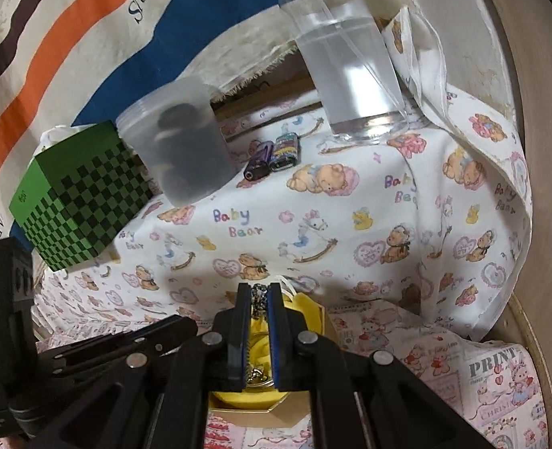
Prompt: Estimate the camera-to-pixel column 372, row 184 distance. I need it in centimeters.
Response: 16.0 centimetres.

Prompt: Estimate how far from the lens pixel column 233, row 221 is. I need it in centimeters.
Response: 19.0 centimetres.

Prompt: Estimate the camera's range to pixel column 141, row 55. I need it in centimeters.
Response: 20.8 centimetres.

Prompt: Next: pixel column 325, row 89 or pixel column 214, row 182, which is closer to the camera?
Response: Pixel column 325, row 89.

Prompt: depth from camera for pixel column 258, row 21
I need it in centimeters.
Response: 16.6 centimetres.

